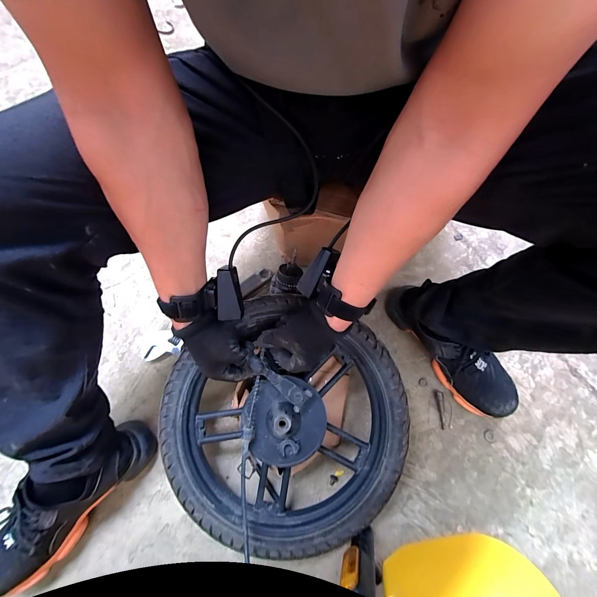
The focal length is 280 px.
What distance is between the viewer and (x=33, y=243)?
0.256m

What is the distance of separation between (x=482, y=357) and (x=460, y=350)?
5.4 centimetres

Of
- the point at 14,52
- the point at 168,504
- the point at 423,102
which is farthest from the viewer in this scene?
the point at 14,52

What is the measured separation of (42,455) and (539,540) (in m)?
0.738

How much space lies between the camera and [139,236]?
274 mm

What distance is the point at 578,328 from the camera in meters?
0.266

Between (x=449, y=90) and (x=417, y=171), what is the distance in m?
0.053

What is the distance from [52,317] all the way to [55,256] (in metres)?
0.073

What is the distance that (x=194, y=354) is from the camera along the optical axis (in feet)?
1.211

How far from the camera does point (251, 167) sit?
332mm

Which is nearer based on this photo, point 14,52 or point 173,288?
point 173,288

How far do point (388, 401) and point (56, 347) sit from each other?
43.9cm

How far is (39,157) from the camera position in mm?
239

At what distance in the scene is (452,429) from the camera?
497mm

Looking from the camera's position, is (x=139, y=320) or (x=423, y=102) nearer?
(x=423, y=102)

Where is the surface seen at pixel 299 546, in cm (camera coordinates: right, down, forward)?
(0.1, 35.0, 39.4)

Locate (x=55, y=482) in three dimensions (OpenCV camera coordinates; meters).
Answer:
(-0.327, 0.248, 0.376)

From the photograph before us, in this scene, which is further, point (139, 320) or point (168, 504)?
point (139, 320)

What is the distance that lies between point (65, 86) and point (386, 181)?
0.249m

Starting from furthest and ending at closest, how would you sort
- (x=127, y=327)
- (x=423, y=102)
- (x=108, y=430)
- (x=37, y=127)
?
(x=127, y=327)
(x=108, y=430)
(x=37, y=127)
(x=423, y=102)

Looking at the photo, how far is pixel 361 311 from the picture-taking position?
0.318 metres

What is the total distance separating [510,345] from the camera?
0.338m

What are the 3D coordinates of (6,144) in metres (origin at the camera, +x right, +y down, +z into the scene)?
(-0.241, -0.127, 0.230)
